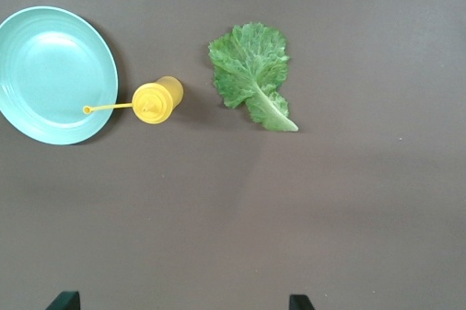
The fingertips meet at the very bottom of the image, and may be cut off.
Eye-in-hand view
Looking at this frame, should the TCP go left to align with the green lettuce leaf? Answer in JSON.
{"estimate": false}
Along the approach vector, what's the offset from the TCP to the green lettuce leaf? (in inches) Answer in JSON.
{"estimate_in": 14.5}
